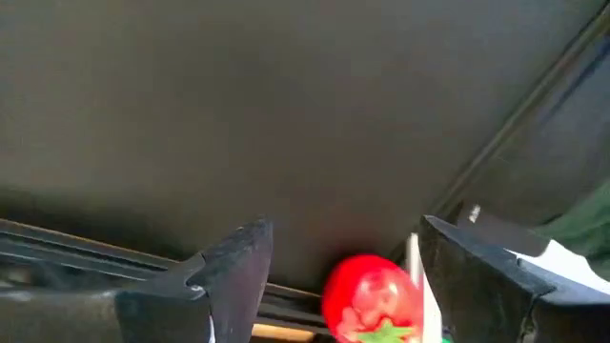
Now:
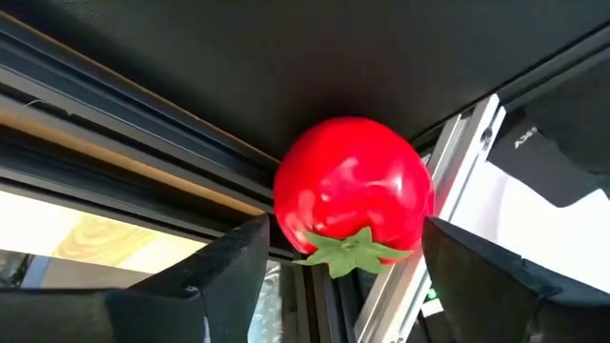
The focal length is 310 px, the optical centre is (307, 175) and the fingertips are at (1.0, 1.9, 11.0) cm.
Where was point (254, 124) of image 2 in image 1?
[296, 275]
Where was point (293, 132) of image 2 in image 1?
[321, 275]
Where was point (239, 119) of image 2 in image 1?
[288, 277]
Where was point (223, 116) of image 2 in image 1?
[276, 277]
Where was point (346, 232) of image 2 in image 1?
[374, 325]
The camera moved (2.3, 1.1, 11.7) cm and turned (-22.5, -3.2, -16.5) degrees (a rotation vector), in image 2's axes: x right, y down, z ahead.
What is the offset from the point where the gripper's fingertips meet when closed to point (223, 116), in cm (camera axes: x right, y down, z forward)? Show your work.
Match in image 1: (276, 277)
Lens distortion: small
Corrected for the turn = (276, 277) rotated by (22.5, 3.2, 16.5) degrees = (285, 143)
Parallax in x = 285 - 223 = 62 px
Pixels from centre = 285 - 307 = -22 px
Depth = (focal length * move right - pixels from centre * move ahead) / parallax = (310 * 2.3 - (-22) * 11.7) / 62 = (713 - (-257.4)) / 62 = 970.4 / 62 = 15.7 cm
Right of the camera = (x - centre x) * depth / focal length = (223 - 307) * 15.7 / 310 = -4.3 cm
Down from the camera = (y - centre y) * depth / focal length = (116 - 175) * 15.7 / 310 = -3.0 cm
Offset = (right, down, depth) - fingertips = (-4.3, -3.0, 15.7) - (1.0, 1.9, 11.0) = (-5.3, -4.9, 4.7) cm
Between the fingers? no
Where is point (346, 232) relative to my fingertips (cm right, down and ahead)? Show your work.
Match in image 1: (374, 325)
Lens distortion: too large to triangulate
Depth by eye ≈ 11.3 cm
Right of the camera = (x - centre x) * depth / focal length = (346 - 307) * 11.3 / 310 = 1.4 cm
Down from the camera = (y - centre y) * depth / focal length = (232 - 175) * 11.3 / 310 = 2.1 cm
Offset = (right, down, depth) - fingertips = (1.4, 2.1, 11.3) - (1.0, 1.9, 11.0) = (0.4, 0.2, 0.3) cm
Between the fingers? yes
